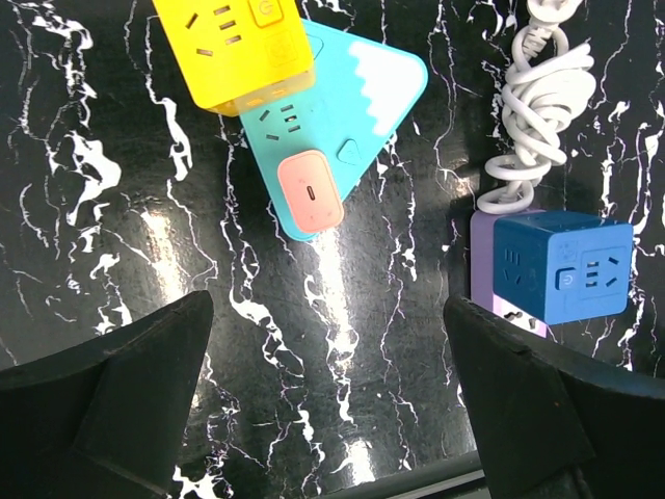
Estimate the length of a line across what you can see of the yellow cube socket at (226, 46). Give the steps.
Physical size: about 5.9 cm
Edges: (178, 63), (301, 22)
Apparent size = sqrt((301 - 178)^2 + (63 - 22)^2) = 130 px
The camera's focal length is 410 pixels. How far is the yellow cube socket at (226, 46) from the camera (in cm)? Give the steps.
Depth = focal length * physical size / apparent size = 410 * 5.9 / 130 = 18.6 cm
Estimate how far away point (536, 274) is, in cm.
24.8
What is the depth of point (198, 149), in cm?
26.9
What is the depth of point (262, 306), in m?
0.299
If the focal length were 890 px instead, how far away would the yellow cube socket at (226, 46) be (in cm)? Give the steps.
Depth = focal length * physical size / apparent size = 890 * 5.9 / 130 = 40.4 cm
